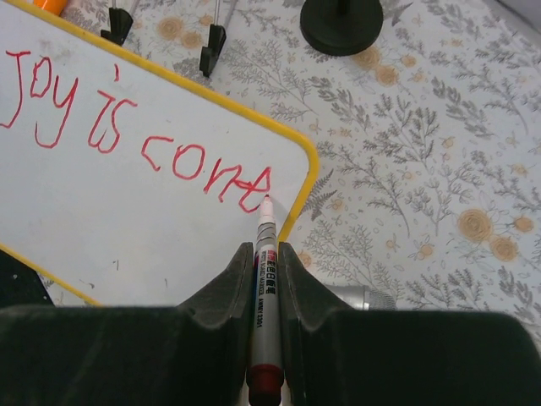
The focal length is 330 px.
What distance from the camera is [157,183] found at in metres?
0.23

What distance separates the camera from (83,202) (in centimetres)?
25.5

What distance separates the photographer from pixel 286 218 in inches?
8.25

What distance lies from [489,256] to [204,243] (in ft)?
1.11

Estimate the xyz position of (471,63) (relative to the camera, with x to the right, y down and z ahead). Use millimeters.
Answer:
(269, -192, 440)

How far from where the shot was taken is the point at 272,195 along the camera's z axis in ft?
0.69

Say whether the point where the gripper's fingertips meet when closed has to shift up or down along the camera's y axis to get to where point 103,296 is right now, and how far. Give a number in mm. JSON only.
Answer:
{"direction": "down", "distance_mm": 57}

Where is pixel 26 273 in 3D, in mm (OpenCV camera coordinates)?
(-316, 86, 425)

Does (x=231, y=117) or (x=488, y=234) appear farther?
(x=488, y=234)

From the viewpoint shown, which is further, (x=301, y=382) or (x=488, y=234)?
(x=488, y=234)

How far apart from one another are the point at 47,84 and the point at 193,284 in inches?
6.99

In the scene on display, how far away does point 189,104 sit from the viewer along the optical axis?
0.21 metres

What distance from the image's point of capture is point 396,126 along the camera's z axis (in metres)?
0.43

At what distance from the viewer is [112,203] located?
0.25 meters

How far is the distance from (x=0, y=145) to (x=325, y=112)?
0.35 m

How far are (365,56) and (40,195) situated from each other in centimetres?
41.8

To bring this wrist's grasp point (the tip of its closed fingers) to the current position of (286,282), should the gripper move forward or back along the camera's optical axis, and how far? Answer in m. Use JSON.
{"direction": "back", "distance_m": 0.050}

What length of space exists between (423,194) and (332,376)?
16.12 inches

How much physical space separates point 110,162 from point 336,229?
264 mm

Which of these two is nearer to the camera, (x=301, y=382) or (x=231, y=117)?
(x=301, y=382)

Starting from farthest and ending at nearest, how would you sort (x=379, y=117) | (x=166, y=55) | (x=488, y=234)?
(x=166, y=55), (x=379, y=117), (x=488, y=234)

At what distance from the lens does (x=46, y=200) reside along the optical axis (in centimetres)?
26.5

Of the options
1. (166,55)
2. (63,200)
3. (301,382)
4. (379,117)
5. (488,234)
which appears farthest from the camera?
(166,55)

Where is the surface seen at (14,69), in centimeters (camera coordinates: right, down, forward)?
(-18.4, -9.8, 23.6)

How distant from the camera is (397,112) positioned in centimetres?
43.2

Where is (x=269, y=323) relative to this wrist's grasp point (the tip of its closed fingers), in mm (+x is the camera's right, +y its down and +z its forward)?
(1, 13, -58)

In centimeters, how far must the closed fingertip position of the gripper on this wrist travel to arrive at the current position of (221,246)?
9.0
